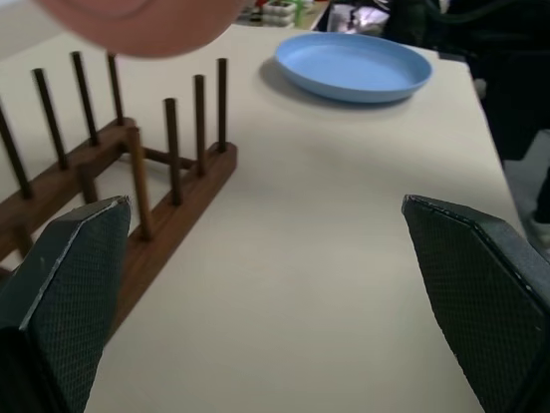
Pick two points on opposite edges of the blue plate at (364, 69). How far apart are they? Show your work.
Real size ≈ 18.5 cm
Edges: (276, 55), (427, 80)
Size in pixels = √((427 - 276)² + (80 - 55)²) = 153 px
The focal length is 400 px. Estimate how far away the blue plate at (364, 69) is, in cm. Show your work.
Depth = focal length × real size / size in pixels = 400 × 18.5 / 153 = 48.4 cm
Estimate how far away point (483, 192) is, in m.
0.323
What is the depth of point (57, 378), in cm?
6.2
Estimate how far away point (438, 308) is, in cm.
8.6
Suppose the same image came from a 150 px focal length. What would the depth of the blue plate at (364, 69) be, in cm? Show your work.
Depth = focal length × real size / size in pixels = 150 × 18.5 / 153 = 18.1 cm
